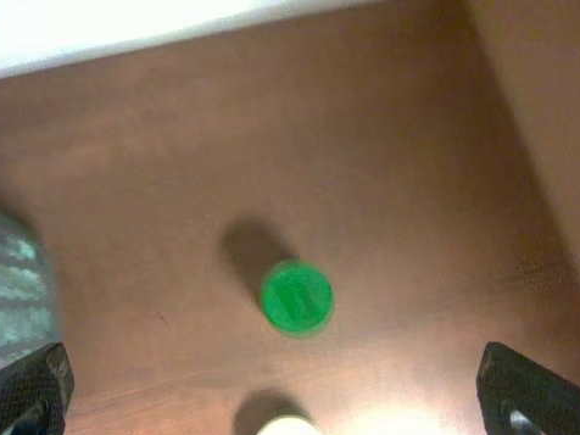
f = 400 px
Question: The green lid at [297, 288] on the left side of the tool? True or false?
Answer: false

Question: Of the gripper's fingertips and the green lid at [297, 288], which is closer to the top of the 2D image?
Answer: the green lid at [297, 288]

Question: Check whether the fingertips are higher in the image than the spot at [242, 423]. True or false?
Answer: true

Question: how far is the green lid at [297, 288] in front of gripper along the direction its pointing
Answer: 232mm

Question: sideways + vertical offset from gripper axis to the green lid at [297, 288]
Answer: 18mm to the right, then 138mm down

